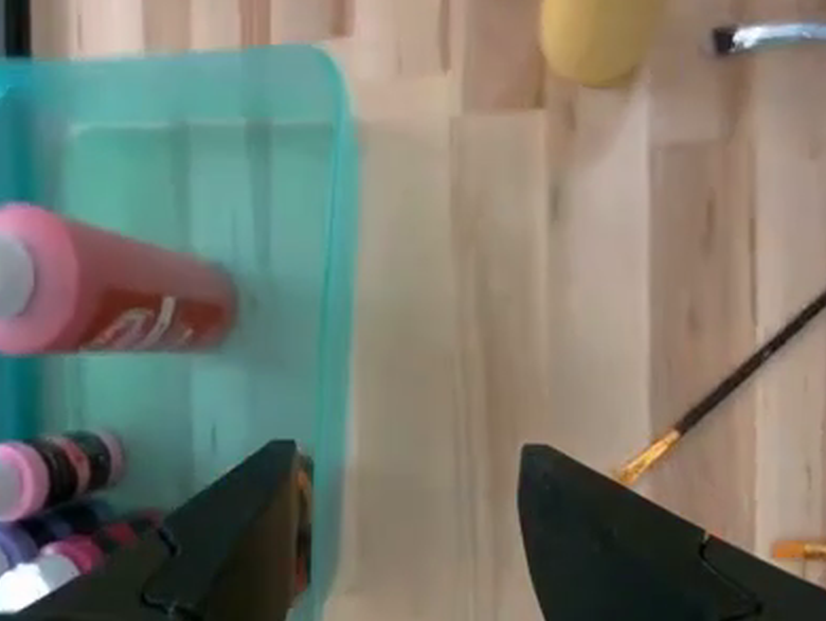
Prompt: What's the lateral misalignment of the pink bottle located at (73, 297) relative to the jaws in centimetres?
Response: left by 10.1 cm

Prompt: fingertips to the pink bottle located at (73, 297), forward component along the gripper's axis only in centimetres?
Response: 12.1 cm

